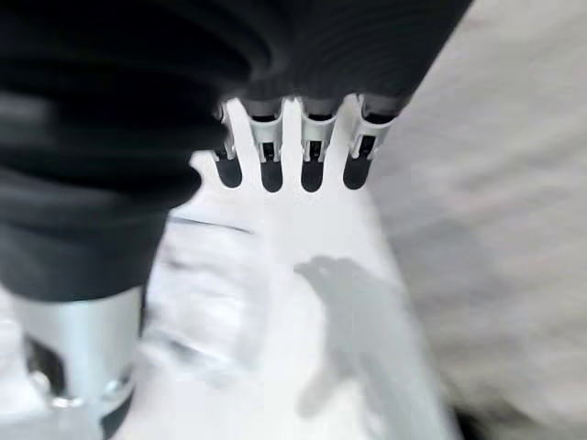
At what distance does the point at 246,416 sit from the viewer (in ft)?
0.94

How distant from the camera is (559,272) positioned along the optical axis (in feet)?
1.20

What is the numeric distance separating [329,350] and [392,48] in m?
0.31

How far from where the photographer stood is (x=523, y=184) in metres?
0.42

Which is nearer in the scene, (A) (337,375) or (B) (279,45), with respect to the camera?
(B) (279,45)

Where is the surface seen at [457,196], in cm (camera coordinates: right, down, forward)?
(28.2, -5.9, 46.2)

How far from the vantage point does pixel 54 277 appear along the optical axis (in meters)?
0.07

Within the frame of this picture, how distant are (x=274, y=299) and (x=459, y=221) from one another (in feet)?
1.04

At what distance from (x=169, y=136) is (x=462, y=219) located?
495mm

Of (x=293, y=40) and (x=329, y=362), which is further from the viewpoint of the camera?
(x=329, y=362)

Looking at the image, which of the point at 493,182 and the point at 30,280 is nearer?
the point at 30,280

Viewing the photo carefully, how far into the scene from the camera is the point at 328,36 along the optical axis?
63 mm

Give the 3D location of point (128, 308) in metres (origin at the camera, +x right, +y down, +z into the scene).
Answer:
(-0.051, 0.025, 0.098)

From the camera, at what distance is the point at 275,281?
1.176 ft

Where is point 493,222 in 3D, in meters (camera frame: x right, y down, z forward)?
(0.313, -0.017, 0.424)

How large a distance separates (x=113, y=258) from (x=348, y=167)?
12.6cm

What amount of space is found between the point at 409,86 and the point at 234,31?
47mm

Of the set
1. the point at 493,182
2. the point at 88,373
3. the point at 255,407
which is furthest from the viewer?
the point at 493,182

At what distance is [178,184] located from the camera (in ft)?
0.22

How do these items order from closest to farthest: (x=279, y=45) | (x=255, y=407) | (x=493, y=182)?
(x=279, y=45), (x=255, y=407), (x=493, y=182)

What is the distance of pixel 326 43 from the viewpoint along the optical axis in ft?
0.21

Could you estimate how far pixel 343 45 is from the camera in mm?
66

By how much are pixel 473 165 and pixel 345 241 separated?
255mm
